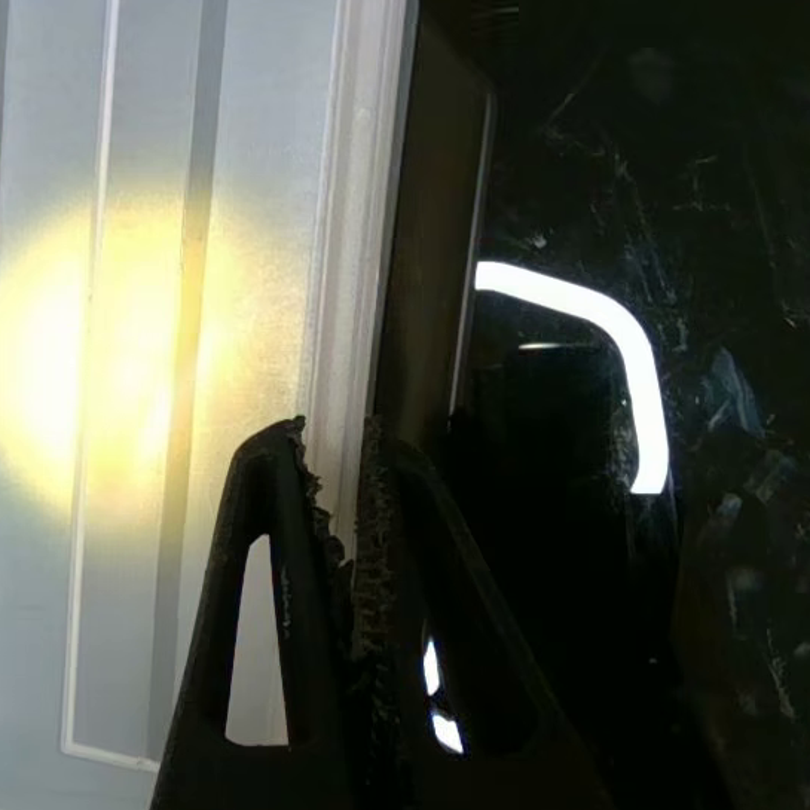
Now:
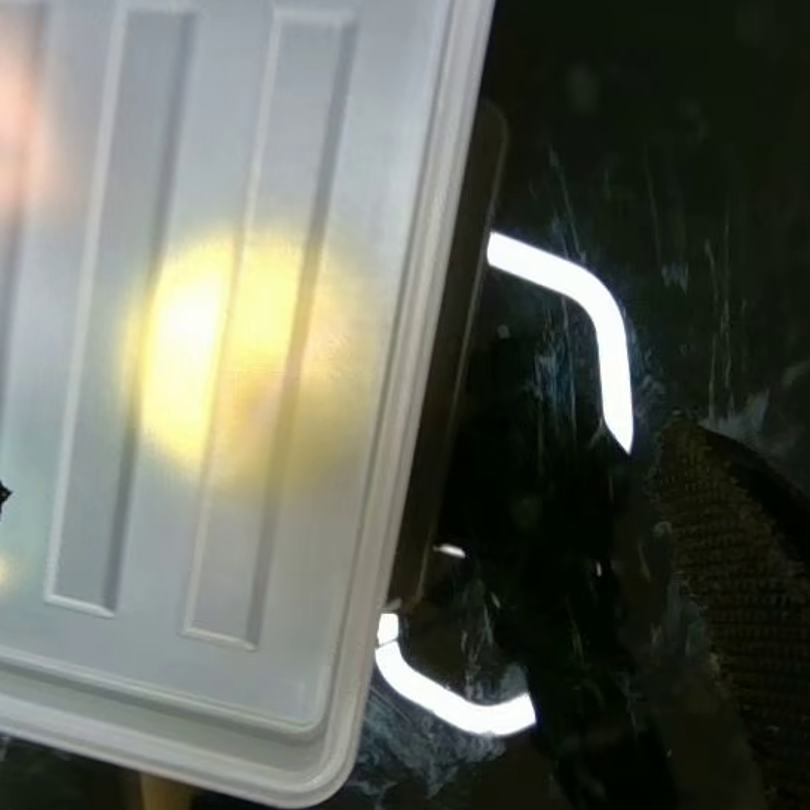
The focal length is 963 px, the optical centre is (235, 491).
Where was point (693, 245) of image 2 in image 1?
out of view
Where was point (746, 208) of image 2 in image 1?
out of view
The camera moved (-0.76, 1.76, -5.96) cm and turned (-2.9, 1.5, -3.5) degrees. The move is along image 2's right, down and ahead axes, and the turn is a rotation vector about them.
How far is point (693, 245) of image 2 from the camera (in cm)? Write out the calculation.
Match in image 1: out of view, so can't triangulate
Depth by eye: about 23.2 cm
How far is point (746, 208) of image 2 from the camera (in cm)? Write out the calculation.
Match in image 1: out of view, so can't triangulate
Depth by eye: about 22.7 cm
